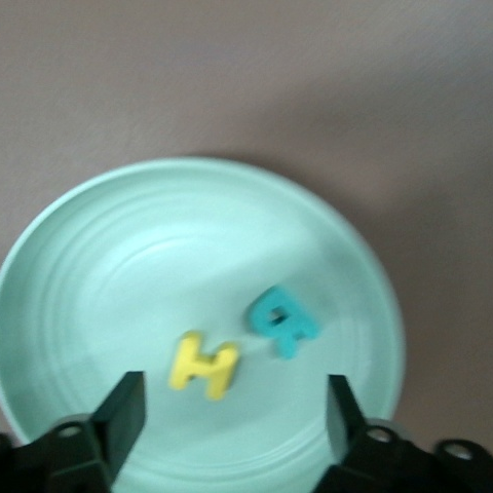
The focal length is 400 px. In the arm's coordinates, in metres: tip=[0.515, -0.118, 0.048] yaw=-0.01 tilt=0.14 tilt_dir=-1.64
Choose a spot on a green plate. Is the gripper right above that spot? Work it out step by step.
Green plate: pixel (162, 249)
Spot straight below the gripper: (242, 348)
Offset right in the image ~ -0.038 m
Offset up in the image ~ 0.055 m
Image right, in the arm's axes = (cos(yaw), sin(yaw)) = (cos(-0.01), sin(-0.01)) = (1.000, -0.010)
Image up, in the arm's axes = (-sin(yaw), cos(yaw)) = (0.010, 1.000)
Move = offset right * image right + offset up * image up = -0.038 * (1.000, -0.010) + 0.055 * (0.010, 1.000) = (-0.037, 0.055) m
New position = tip + move = (0.515, -0.118) + (-0.037, 0.055) = (0.478, -0.063) m
Distance to move = sqrt((-0.037)**2 + 0.055**2) = 0.066 m
Lined up (within 0.02 m)? 0.066 >= 0.02, so no
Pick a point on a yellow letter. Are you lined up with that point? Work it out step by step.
Yellow letter: pixel (190, 364)
Spot straight below the gripper: (242, 348)
Offset right in the image ~ -0.026 m
Offset up in the image ~ -0.005 m
Image right, in the arm's axes = (cos(yaw), sin(yaw)) = (cos(-0.01), sin(-0.01)) = (1.000, -0.010)
Image up, in the arm's axes = (-sin(yaw), cos(yaw)) = (0.010, 1.000)
Move = offset right * image right + offset up * image up = -0.026 * (1.000, -0.010) + (-0.005) * (0.010, 1.000) = (-0.026, -0.005) m
New position = tip + move = (0.515, -0.118) + (-0.026, -0.005) = (0.489, -0.123) m
Distance to move = sqrt((-0.026)**2 + (-0.005)**2) = 0.026 m
Lined up (within 0.02 m)? 0.026 >= 0.02, so no
